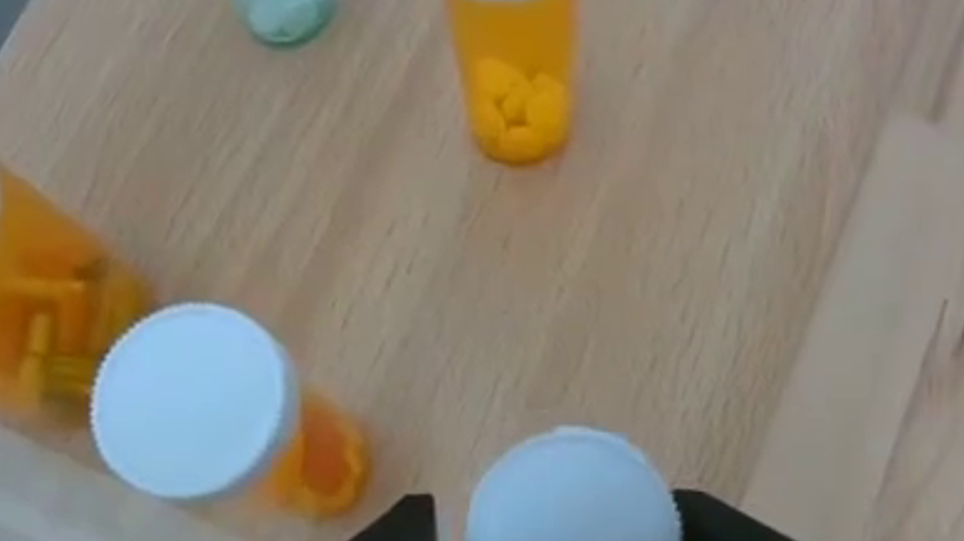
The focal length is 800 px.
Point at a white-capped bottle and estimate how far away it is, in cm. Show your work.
Position in the image: (572, 534)
Edges: (465, 538), (680, 538)
Apparent span = 680 - 465 = 215 px
Actual span ~ 2.4 cm
Depth = focal length * actual span / apparent span = 800 * 2.4 / 215 = 8.9 cm
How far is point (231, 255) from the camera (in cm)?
17.7
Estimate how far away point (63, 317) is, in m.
0.150
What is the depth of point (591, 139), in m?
0.176
